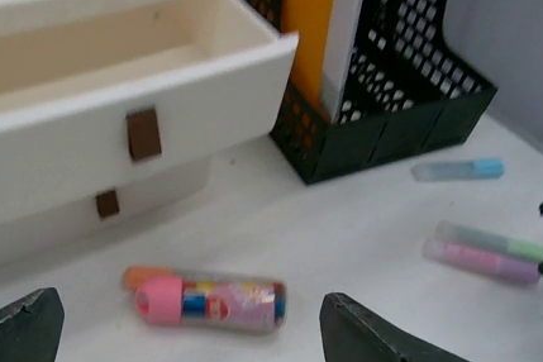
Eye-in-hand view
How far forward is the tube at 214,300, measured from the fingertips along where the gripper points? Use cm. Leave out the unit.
15.8
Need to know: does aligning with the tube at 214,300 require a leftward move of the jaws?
No.
